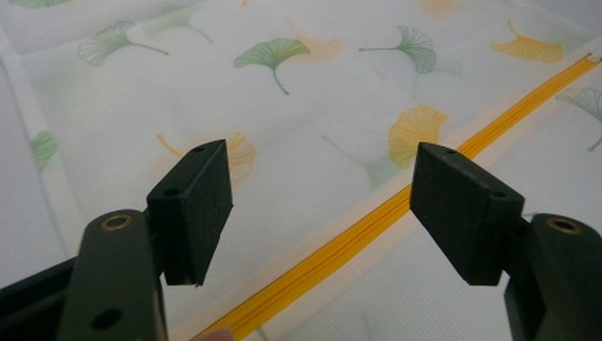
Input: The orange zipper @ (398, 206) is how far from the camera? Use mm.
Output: 165 mm
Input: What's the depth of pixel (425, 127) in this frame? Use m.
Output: 0.197 m
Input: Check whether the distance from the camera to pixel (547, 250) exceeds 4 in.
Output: no
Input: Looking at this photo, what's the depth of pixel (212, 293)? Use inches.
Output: 5.3 in
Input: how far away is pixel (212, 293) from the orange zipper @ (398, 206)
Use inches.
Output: 4.0 in
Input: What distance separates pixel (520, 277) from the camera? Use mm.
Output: 69 mm
